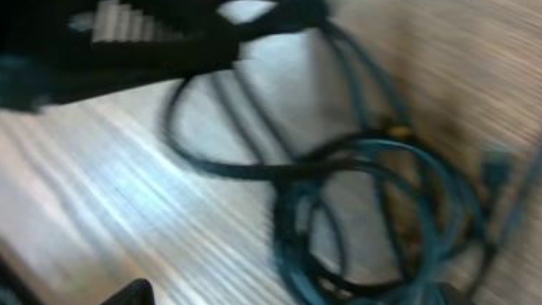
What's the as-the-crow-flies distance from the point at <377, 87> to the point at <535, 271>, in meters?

Approximately 0.136 m.

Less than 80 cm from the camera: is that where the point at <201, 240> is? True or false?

true

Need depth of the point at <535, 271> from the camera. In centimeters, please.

Estimated at 24.7 cm.

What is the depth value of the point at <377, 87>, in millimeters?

Its depth is about 284 mm.

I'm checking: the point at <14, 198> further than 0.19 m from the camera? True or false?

true

